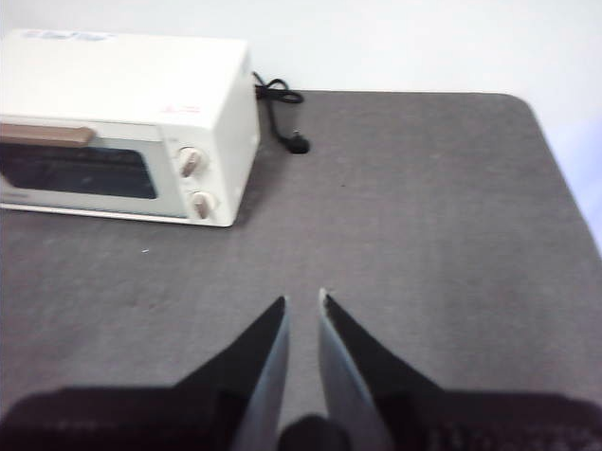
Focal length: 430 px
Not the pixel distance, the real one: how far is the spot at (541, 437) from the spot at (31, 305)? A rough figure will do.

64 cm

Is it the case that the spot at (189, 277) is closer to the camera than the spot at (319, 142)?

Yes

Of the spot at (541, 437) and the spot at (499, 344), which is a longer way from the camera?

The spot at (499, 344)

